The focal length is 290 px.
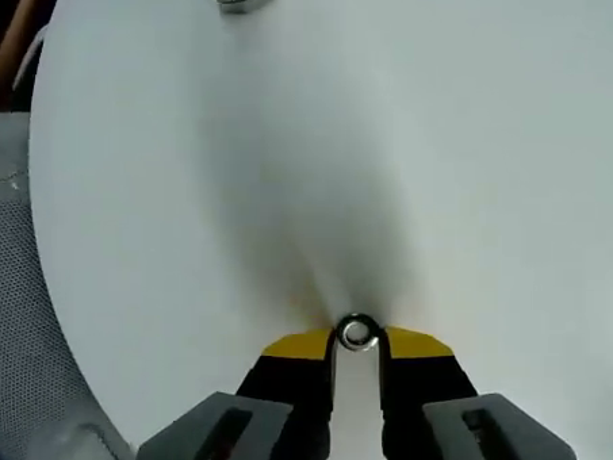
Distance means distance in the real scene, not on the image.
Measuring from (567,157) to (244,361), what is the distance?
205 mm

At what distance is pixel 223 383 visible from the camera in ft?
0.436

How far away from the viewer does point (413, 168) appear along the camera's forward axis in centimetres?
11.6

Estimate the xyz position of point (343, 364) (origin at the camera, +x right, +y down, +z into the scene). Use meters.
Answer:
(0.016, 0.064, 0.125)

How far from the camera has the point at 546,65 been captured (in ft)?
0.332

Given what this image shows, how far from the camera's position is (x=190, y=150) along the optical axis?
0.127 meters

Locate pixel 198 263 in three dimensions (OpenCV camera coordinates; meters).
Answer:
(-0.052, 0.016, 0.130)

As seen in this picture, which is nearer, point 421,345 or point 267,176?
point 421,345

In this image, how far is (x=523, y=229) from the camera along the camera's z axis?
0.365 ft

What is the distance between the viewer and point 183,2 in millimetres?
124

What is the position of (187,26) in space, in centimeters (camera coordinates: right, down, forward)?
(-7.4, -11.4, 12.5)

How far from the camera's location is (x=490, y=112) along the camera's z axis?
10.9 centimetres

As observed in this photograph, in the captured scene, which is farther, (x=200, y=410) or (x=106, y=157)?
(x=106, y=157)

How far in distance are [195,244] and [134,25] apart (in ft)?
0.509

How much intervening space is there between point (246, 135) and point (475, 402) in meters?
0.131

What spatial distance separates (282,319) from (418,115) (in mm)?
112

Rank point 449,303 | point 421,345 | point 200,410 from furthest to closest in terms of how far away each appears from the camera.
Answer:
point 449,303 → point 421,345 → point 200,410

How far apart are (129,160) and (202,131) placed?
0.049 metres

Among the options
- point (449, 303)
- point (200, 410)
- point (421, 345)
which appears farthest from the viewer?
point (449, 303)

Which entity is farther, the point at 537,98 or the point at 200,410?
the point at 537,98

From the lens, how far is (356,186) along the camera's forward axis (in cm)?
11.9

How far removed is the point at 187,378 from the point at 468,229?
16.5cm

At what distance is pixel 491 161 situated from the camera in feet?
0.365
